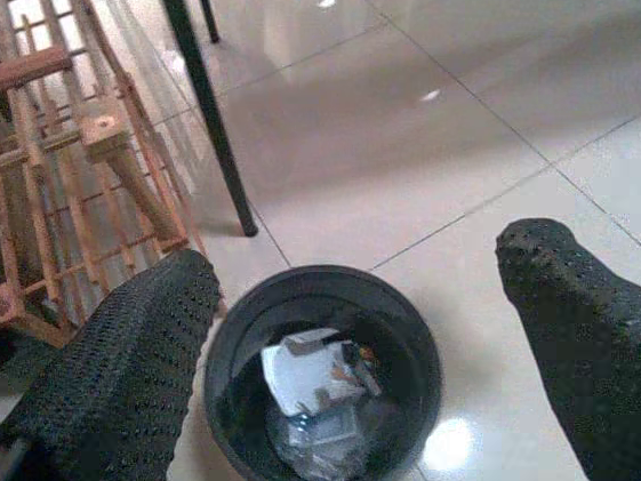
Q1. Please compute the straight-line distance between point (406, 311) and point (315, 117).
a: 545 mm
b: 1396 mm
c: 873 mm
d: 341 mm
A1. a

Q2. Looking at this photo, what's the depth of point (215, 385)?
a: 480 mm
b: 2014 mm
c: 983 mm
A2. a

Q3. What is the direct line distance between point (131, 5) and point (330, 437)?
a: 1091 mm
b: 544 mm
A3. a

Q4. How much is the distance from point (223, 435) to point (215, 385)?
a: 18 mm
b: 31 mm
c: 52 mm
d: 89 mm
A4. c

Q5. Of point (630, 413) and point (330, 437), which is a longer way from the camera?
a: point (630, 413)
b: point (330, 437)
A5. b

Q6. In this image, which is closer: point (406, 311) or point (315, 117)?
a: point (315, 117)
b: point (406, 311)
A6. b

